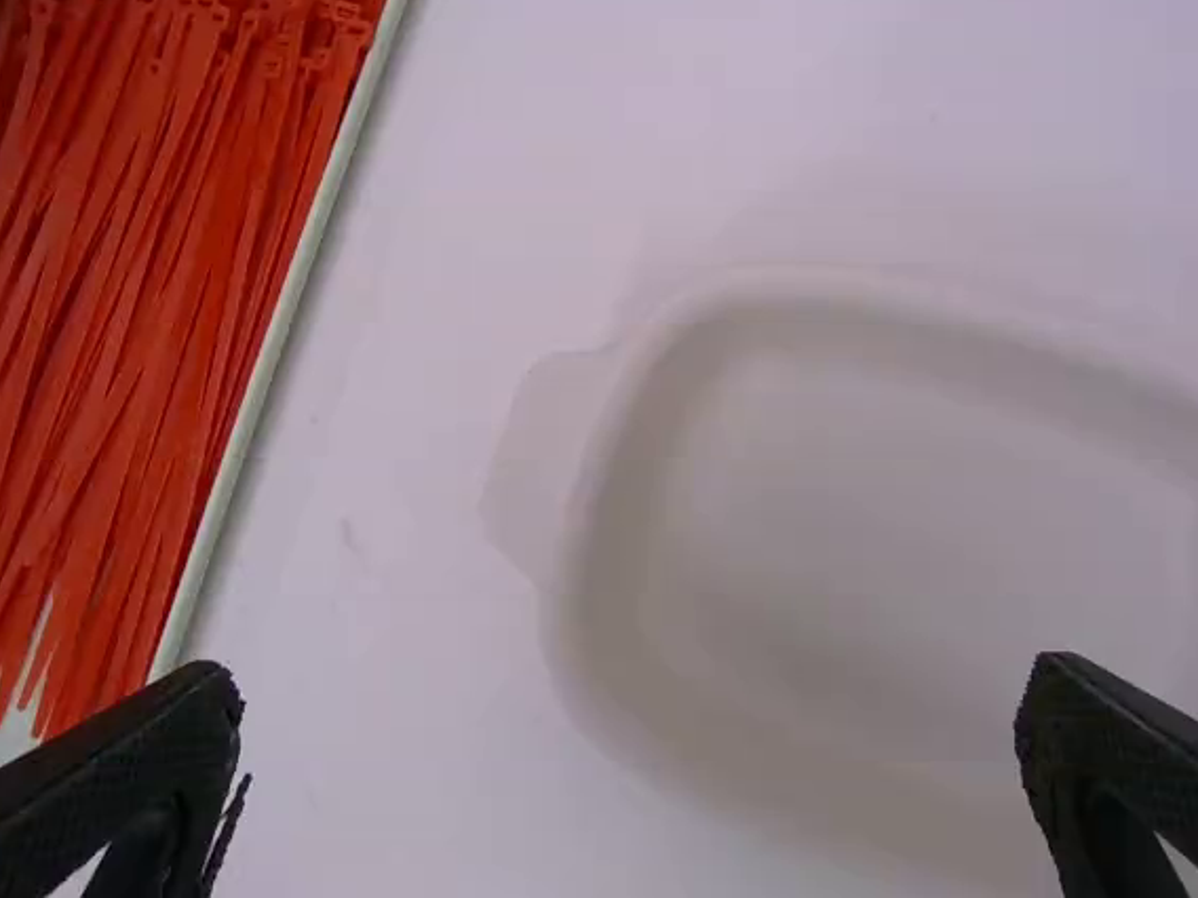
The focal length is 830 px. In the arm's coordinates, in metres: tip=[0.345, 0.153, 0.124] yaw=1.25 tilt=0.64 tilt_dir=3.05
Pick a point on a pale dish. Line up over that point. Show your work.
Pale dish: pixel (901, 521)
Where the gripper would land: (724, 602)
Offset right in the picture ≈ 0.052 m
Offset up in the picture ≈ 0.024 m
Picture right, in the arm's axes = (cos(yaw), sin(yaw)) = (cos(1.25), sin(1.25)) = (0.315, 0.949)
Picture up, in the arm's axes = (-sin(yaw), cos(yaw)) = (-0.949, 0.315)
Move = offset right · picture right + offset up · picture up = 0.052 · (0.315, 0.949) + 0.024 · (-0.949, 0.315) = (-0.006, 0.057) m
Goal = tip + move = (0.345, 0.153) + (-0.006, 0.057) = (0.339, 0.210) m
Distance to move = √((-0.006)² + 0.057²) = 0.057 m
Lined up already (within 0.02 m)? 0.057 ≥ 0.02, so no
